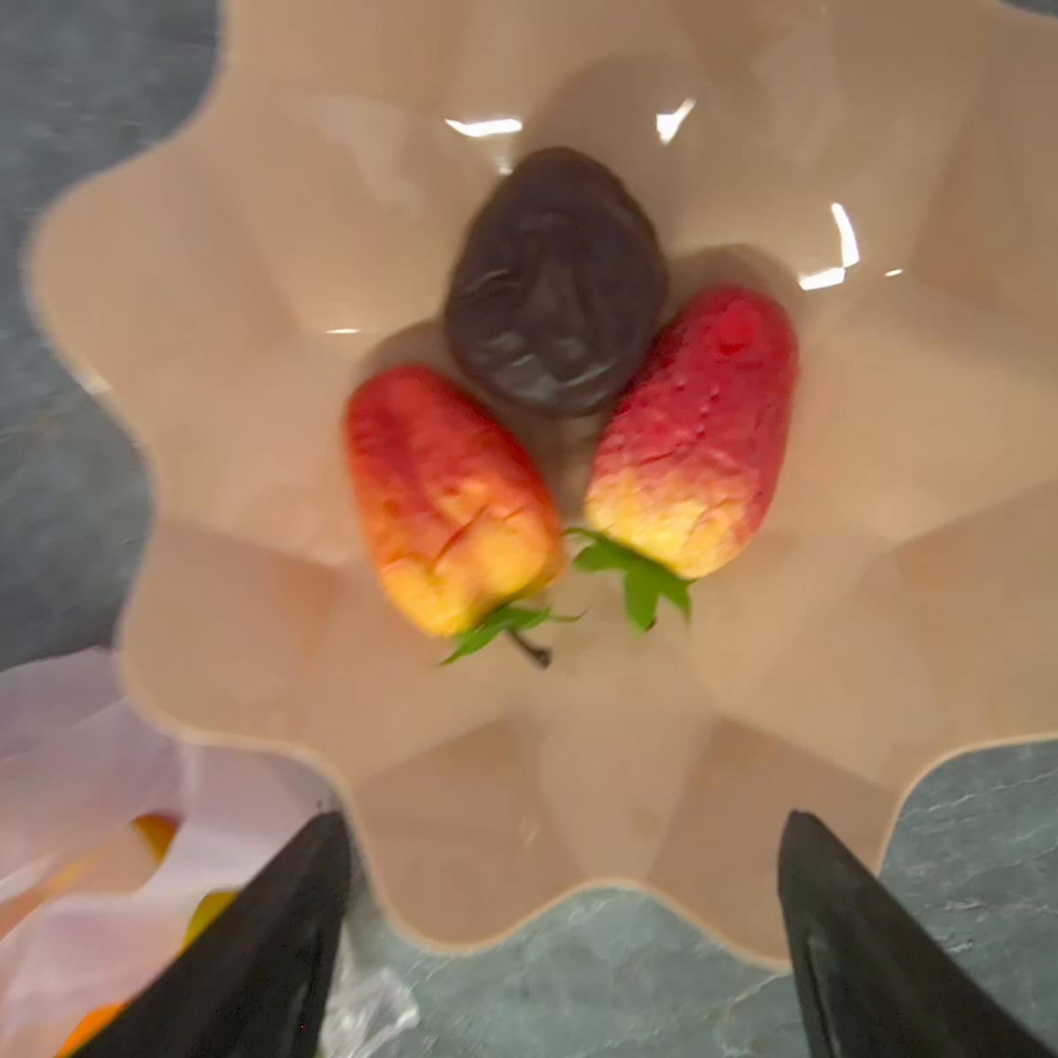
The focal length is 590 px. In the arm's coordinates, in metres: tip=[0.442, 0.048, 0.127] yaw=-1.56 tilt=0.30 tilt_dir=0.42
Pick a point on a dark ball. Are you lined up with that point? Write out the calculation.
Dark ball: pixel (553, 285)
Spot straight below the gripper: (593, 613)
Offset right in the picture ≈ -0.007 m
Offset up in the picture ≈ 0.088 m
Picture right, in the arm's axes = (cos(yaw), sin(yaw)) = (cos(-1.56), sin(-1.56)) = (0.011, -1.000)
Picture up, in the arm's axes = (-sin(yaw), cos(yaw)) = (1.000, 0.011)
Move = offset right · picture right + offset up · picture up = -0.007 · (0.011, -1.000) + 0.088 · (1.000, 0.011) = (0.088, 0.008) m
Goal = tip + move = (0.442, 0.048) + (0.088, 0.008) = (0.530, 0.056) m
Length of the move = √(0.088² + 0.008²) = 0.088 m
Lined up (within 0.02 m)? 0.088 ≥ 0.02, so no
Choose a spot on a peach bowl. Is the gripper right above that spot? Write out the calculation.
Peach bowl: pixel (989, 459)
Spot straight below the gripper: (593, 613)
Offset right in the picture ≈ 0.099 m
Offset up in the picture ≈ 0.051 m
Picture right, in the arm's axes = (cos(yaw), sin(yaw)) = (cos(-1.56), sin(-1.56)) = (0.011, -1.000)
Picture up, in the arm's axes = (-sin(yaw), cos(yaw)) = (1.000, 0.011)
Move = offset right · picture right + offset up · picture up = 0.099 · (0.011, -1.000) + 0.051 · (1.000, 0.011) = (0.052, -0.098) m
Goal = tip + move = (0.442, 0.048) + (0.052, -0.098) = (0.494, -0.050) m
Length of the move = √(0.052² + (-0.098)²) = 0.111 m
Lined up (within 0.02 m)? 0.111 ≥ 0.02, so no
